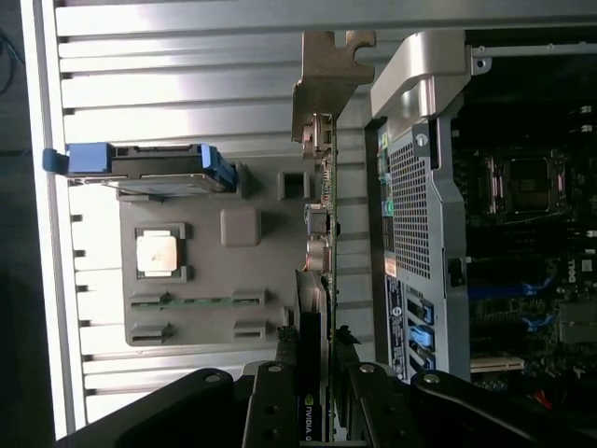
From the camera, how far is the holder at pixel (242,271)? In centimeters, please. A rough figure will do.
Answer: about 41 centimeters
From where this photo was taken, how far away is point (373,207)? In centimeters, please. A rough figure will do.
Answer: about 40 centimeters
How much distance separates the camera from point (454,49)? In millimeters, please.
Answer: about 251 millimeters
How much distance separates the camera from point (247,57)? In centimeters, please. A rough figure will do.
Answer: about 42 centimeters
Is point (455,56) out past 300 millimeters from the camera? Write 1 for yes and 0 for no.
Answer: 0
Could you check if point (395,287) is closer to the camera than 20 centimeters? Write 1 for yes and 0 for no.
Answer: 0
